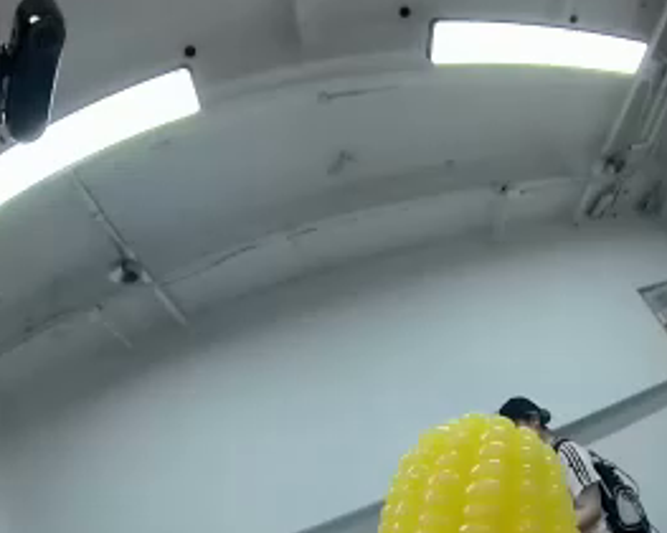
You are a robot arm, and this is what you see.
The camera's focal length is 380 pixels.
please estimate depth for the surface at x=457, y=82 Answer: 2.21 metres
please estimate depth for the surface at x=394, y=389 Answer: 2.08 metres
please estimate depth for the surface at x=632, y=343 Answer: 1.93 metres
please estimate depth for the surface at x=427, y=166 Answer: 2.58 metres
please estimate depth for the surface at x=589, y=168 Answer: 2.62 metres
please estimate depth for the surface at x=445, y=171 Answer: 2.61 metres
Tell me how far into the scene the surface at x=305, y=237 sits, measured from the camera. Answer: 2.57 metres
